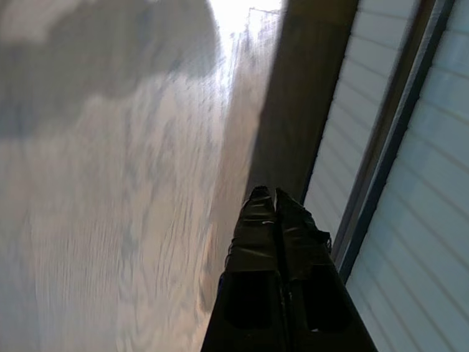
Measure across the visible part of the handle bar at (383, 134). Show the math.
Real size ≈ 2.1 cm
Endpoints: (372, 130), (401, 141)
Size in pixels = √((401 − 372)² + (141 − 130)²) = 31 px
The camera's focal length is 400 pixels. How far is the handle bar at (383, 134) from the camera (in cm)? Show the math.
Distance = focal length × real size / size in pixels = 400 × 2.1 / 31 = 27.1 cm
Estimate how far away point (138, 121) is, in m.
0.51
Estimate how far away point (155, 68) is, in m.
0.48
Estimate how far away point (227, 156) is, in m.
0.55
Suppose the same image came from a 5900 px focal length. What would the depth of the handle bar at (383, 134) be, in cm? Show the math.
Distance = focal length × real size / size in pixels = 5900 × 2.1 / 31 = 399.7 cm
